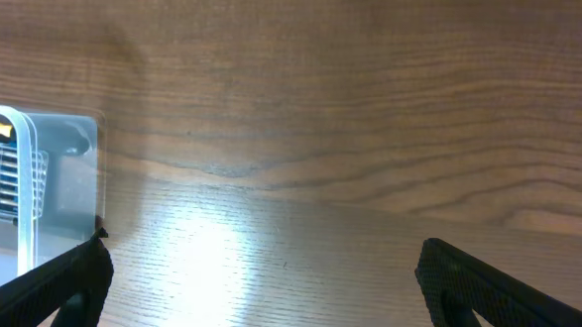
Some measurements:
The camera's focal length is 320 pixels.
In the direction the gripper is pointing, how far off is the container at (23, 209)?
=> 11.5 cm or so.
How far does the container at (23, 209) sit to either side of the jaws?
=> Something like 17.0 cm left.
